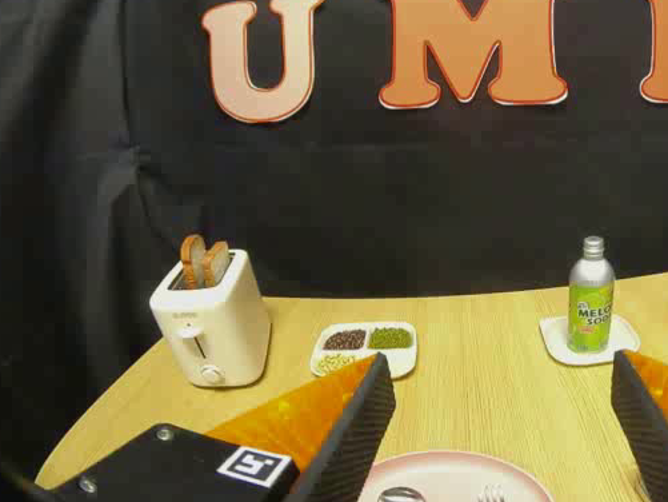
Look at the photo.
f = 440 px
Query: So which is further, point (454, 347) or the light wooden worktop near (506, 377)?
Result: Point (454, 347) lies farther out.
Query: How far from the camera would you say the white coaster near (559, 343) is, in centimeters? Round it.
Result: Estimated at 55cm.
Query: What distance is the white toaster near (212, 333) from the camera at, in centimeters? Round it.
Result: It's roughly 55cm from the lens.
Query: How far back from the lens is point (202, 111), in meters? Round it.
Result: Approximately 0.89m.
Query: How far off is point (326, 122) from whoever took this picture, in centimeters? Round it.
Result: Roughly 81cm.
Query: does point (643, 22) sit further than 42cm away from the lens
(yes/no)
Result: yes
